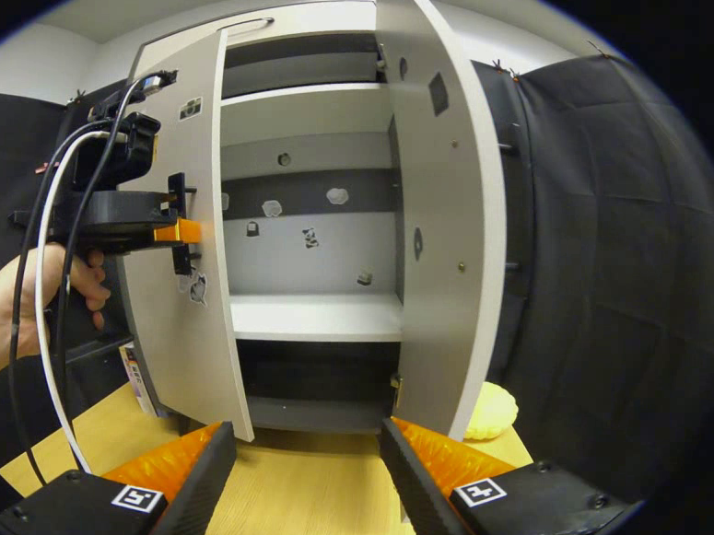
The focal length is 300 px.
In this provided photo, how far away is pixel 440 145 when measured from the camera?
8.23 inches

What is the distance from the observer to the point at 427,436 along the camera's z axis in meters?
0.115

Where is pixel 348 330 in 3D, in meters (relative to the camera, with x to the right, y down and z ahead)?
(-0.011, 0.110, 0.449)

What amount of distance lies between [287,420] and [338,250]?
17.01 inches

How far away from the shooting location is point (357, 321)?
0.483 m

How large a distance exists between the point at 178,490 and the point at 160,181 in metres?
0.339

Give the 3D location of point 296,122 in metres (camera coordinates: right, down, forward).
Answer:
(-0.110, -0.344, 0.537)

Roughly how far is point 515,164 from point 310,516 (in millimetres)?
1104

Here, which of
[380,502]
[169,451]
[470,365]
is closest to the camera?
[169,451]

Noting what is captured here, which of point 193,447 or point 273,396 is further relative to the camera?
point 273,396

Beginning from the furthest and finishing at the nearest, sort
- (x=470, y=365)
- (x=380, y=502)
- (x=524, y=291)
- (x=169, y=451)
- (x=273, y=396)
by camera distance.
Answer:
(x=524, y=291) → (x=273, y=396) → (x=380, y=502) → (x=470, y=365) → (x=169, y=451)

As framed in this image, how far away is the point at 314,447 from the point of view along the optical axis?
0.512 metres

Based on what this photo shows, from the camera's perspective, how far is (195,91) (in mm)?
241

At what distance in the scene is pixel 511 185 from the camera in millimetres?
789

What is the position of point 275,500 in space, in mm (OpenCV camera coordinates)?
(-120, 461, 346)

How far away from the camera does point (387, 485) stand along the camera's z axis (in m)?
0.399

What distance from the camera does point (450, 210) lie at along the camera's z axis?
0.693ft

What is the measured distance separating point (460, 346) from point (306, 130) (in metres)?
0.594

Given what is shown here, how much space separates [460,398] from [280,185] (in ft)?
2.058

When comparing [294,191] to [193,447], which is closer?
[193,447]

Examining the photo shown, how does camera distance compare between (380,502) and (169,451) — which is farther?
(380,502)

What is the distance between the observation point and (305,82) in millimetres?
595

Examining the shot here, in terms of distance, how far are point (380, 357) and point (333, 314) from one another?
258 mm
